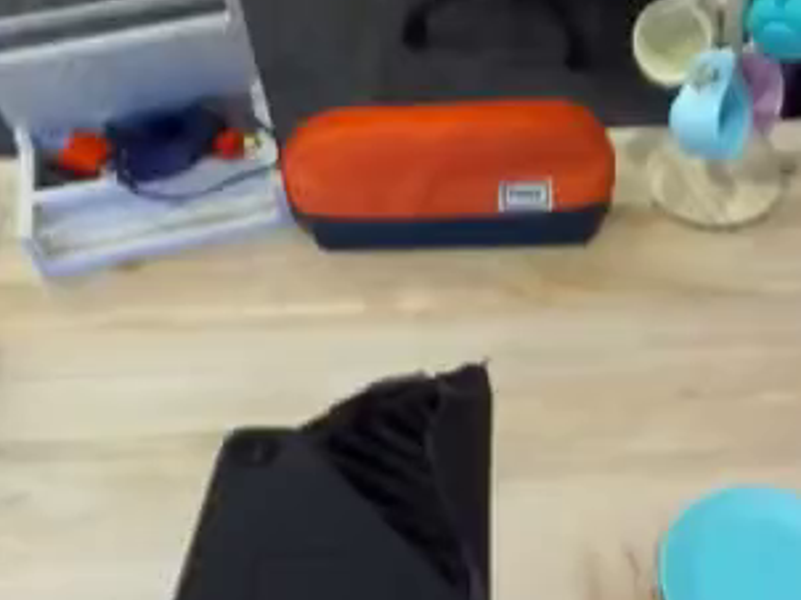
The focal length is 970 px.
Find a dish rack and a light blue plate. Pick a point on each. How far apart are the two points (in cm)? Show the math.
Dish rack: pixel (88, 65), depth ≈ 68.8 cm
Light blue plate: pixel (759, 561), depth ≈ 54.3 cm
Difference across the image ≈ 54.0 cm
Depth difference = 68.8 − 54.3 = 14.5 cm
Straight-line distance = √(difference across the image² + depth difference²) = √(54.0² + 14.5²) = 55.9 cm
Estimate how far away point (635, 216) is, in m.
0.721
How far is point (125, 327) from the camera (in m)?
0.668
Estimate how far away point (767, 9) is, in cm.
59.4
